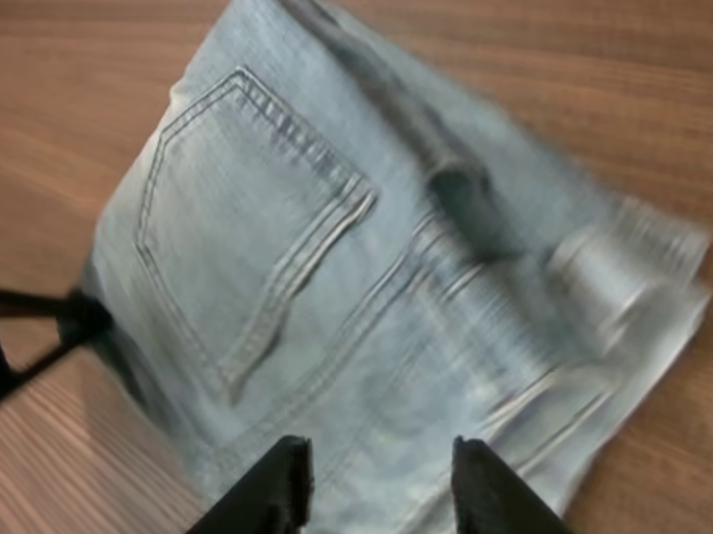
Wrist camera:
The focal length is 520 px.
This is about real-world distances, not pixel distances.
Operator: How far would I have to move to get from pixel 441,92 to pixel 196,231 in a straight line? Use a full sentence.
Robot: As the crow flies, pixel 441,92 to pixel 196,231 is 15.9 cm.
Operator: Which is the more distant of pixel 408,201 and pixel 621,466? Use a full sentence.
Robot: Between pixel 408,201 and pixel 621,466, the object deeper in the scene is pixel 408,201.
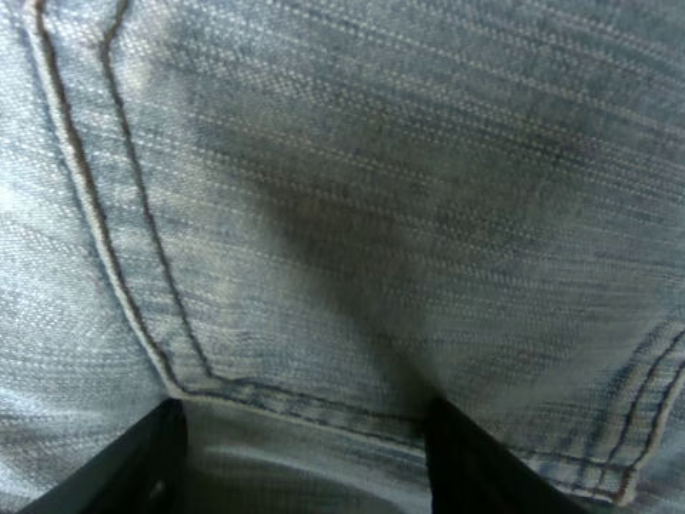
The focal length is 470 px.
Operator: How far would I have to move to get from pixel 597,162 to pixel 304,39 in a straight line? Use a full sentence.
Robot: As the crow flies, pixel 597,162 to pixel 304,39 is 6.0 cm.
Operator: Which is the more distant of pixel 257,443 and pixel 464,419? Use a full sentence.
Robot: Between pixel 257,443 and pixel 464,419, the object deeper in the scene is pixel 257,443.
